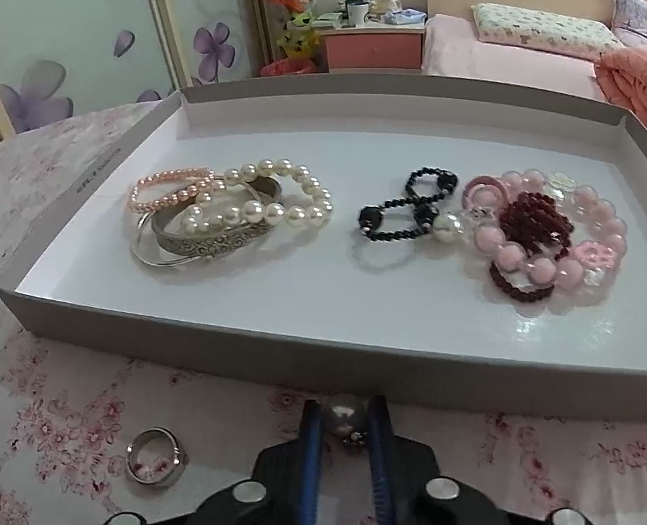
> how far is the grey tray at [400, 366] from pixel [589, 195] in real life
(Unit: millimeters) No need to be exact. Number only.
149
